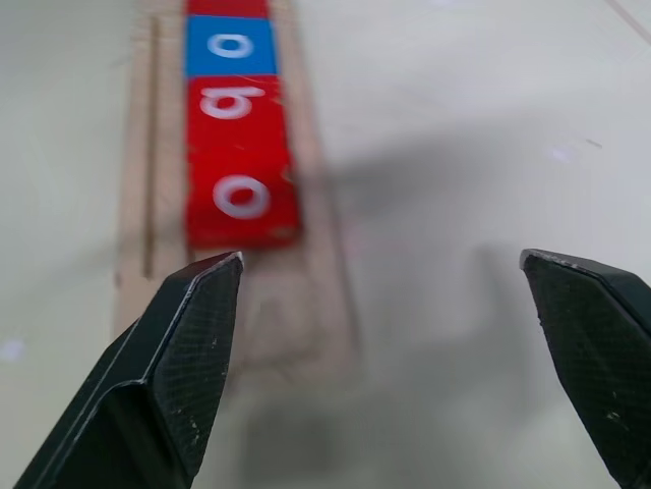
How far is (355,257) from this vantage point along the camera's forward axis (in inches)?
4.81

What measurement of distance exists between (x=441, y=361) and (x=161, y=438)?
7.6cm

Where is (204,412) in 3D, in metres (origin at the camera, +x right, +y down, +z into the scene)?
(-0.021, 0.031, 0.073)

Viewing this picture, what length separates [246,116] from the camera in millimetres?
133

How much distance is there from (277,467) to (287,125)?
103 mm

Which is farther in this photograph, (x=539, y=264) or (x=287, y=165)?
(x=287, y=165)

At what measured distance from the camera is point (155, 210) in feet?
0.39

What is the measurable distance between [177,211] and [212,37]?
0.241 feet

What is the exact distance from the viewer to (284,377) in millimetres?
105

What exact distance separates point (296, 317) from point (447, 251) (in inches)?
2.08

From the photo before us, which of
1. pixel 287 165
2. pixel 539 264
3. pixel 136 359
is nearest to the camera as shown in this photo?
pixel 136 359

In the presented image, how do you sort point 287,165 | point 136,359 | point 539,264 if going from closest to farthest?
point 136,359
point 539,264
point 287,165

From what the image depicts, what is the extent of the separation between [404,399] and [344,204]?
2.38 inches

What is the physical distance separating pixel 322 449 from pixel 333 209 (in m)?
0.07

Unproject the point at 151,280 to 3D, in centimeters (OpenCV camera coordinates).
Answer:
(-4.7, 1.0, 11.0)

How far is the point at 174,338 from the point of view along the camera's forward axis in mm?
64

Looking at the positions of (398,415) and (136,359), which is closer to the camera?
(136,359)

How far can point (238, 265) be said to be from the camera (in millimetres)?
105

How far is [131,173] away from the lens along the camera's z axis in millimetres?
123

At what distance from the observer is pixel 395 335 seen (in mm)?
113

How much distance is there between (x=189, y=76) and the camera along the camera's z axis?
137 mm

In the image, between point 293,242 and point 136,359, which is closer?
point 136,359

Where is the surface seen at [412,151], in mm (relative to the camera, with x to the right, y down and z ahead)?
(33, -34, 145)
